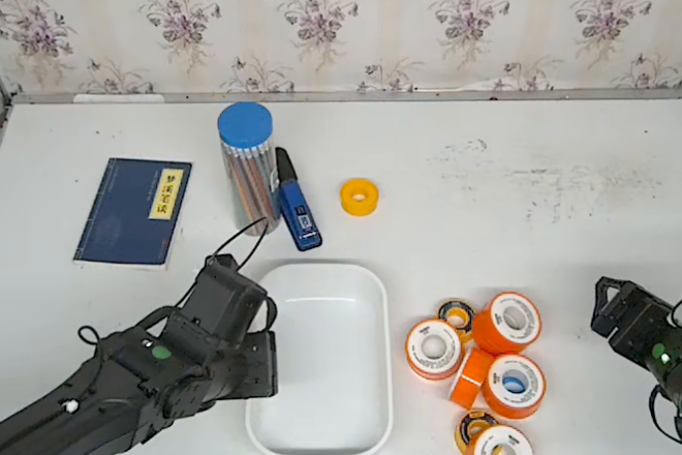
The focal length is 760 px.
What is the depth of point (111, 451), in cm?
56.1
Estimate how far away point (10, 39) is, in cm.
117.9
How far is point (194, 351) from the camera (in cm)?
65.2
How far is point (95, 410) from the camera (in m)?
0.54
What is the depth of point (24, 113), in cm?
124.8
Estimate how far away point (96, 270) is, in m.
1.02
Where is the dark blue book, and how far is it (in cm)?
(138, 203), 108.7 cm
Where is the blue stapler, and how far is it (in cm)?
(301, 222), 103.0 cm
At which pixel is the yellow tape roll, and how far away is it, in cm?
(359, 198), 110.0 cm
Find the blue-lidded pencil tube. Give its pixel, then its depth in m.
(247, 128), 0.936 m
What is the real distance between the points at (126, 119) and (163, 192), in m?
0.22
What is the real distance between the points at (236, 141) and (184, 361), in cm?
36.3
